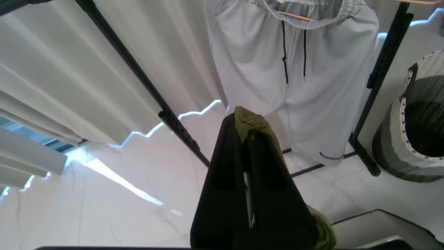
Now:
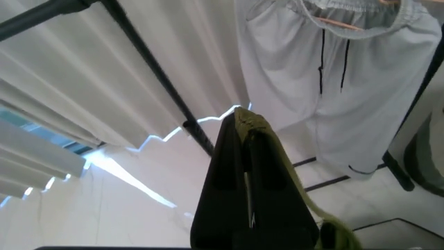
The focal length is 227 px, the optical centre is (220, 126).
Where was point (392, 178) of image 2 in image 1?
[361, 165]
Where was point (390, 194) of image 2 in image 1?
[360, 180]
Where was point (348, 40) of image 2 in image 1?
[305, 31]
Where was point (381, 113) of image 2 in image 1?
[340, 99]
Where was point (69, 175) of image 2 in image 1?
[49, 173]
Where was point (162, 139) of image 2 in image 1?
[145, 135]
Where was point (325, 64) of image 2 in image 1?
[288, 54]
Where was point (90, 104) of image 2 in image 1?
[70, 101]
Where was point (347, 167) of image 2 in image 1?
[318, 154]
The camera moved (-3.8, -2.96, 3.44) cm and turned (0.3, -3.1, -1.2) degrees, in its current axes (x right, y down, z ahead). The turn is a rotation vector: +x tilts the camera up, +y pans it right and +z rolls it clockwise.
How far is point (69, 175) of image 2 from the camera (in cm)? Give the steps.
Match in image 1: (49, 173)
Lens distortion: small
Corrected for the turn = (49, 173) rotated by (-0.3, 3.1, 1.2) degrees = (66, 169)
Disparity in y = 169 − 175 = -6 px, too small to triangulate
Estimated depth ≈ 166.1 cm
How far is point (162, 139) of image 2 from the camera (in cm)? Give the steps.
Match in image 1: (145, 135)
Lens distortion: small
Corrected for the turn = (145, 135) rotated by (-0.3, 3.1, 1.2) degrees = (158, 135)
Disparity in x = 158 − 162 = -4 px, too small to triangulate
Estimated depth ≈ 159.8 cm
